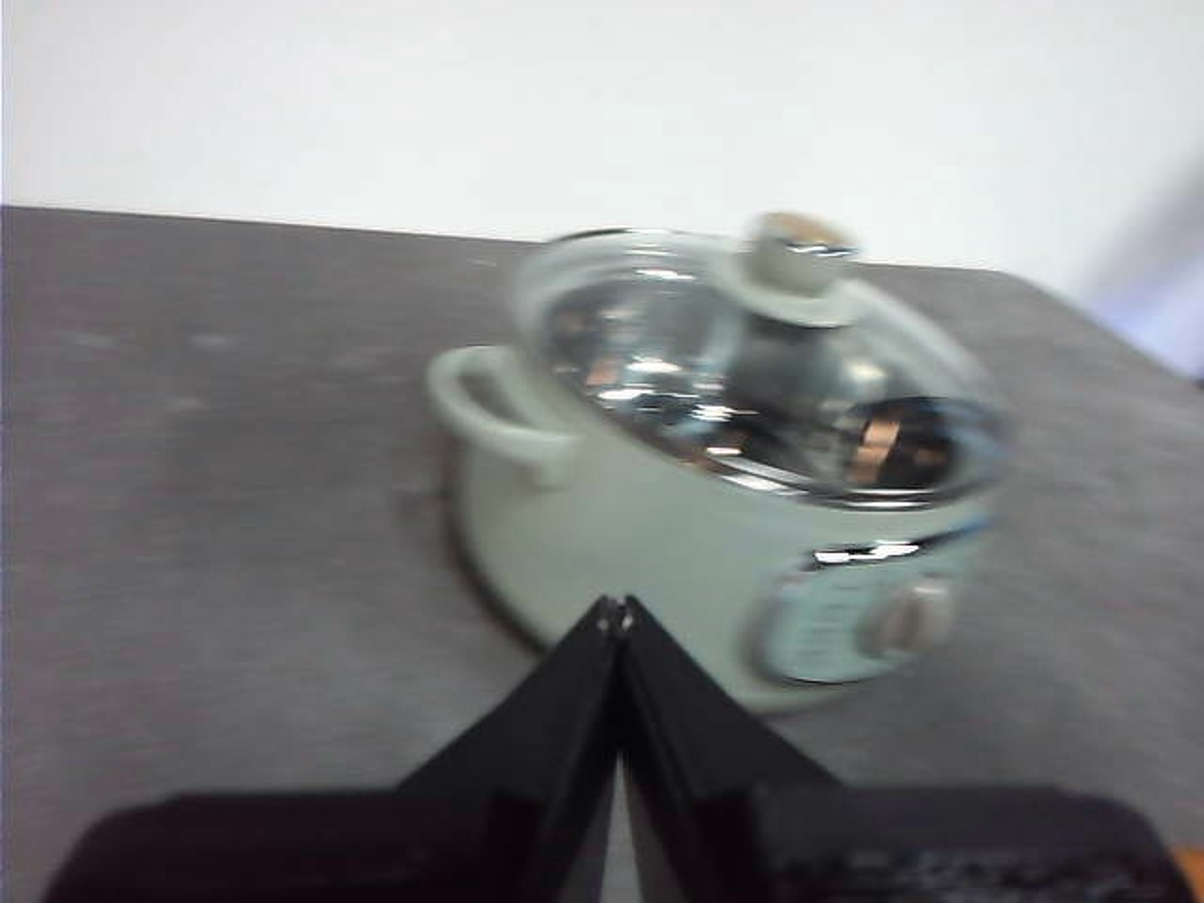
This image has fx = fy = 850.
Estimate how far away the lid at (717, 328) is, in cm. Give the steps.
Actual size ≈ 23.0 cm
Endpoints: (531, 257), (1002, 439)
Size in the image = √((1002 - 531)² + (439 - 257)²) = 505 px
Depth = focal length × actual size / size in the image = 850 × 23.0 / 505 = 38.7 cm
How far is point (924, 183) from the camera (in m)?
0.931
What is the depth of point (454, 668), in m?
0.376
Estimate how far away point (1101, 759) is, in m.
0.426
